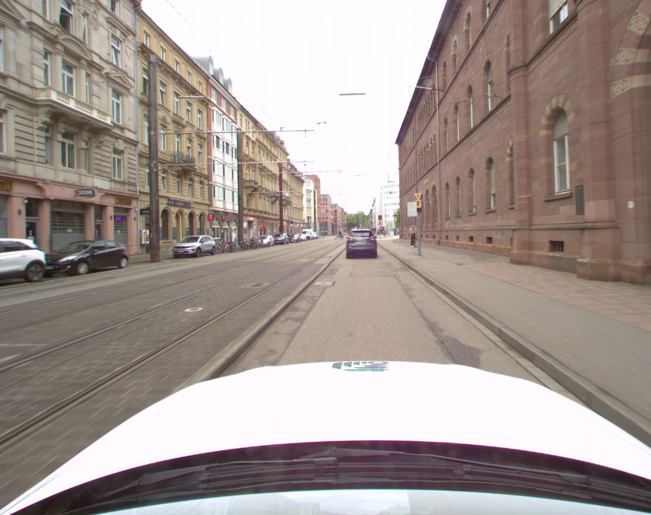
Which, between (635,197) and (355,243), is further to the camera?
(355,243)

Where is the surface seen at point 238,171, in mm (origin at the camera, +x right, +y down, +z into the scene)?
(-11097, -11160, 45564)

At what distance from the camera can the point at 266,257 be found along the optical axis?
22555 millimetres

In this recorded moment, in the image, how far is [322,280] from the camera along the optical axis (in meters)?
11.2

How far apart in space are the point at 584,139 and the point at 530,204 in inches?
159

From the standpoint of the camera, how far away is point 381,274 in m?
12.4

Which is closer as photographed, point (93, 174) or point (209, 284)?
point (209, 284)

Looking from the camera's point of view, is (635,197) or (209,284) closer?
(635,197)

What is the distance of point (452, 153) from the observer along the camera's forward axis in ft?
81.1

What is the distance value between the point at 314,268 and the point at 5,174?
14.9 m

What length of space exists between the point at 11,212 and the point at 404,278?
737 inches

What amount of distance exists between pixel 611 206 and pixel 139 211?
28.1 meters

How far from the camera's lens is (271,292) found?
8.69 metres

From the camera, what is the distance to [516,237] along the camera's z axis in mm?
12369

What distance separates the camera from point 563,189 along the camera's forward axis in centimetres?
1089

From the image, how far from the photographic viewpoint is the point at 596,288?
718 cm

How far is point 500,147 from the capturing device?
16.0 metres

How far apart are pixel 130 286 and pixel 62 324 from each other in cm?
469

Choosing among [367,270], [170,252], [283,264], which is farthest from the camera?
[170,252]

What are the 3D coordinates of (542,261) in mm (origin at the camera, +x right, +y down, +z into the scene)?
(7393, 150, 11200)

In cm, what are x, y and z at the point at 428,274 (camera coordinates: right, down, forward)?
(340, 55, 1104)

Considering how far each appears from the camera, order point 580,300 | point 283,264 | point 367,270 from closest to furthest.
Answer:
point 580,300 < point 367,270 < point 283,264

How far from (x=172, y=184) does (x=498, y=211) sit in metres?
26.7
